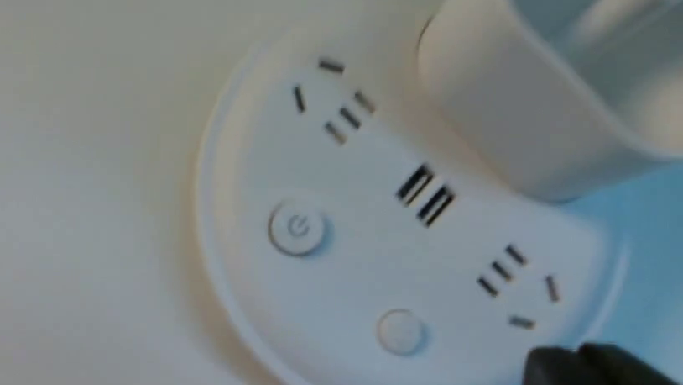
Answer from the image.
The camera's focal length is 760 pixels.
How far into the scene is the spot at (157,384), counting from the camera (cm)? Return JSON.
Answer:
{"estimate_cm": 22.8}
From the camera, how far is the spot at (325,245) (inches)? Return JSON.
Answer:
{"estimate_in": 8.4}
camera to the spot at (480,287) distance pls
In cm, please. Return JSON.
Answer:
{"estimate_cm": 22.1}
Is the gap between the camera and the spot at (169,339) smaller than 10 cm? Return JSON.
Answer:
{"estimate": false}
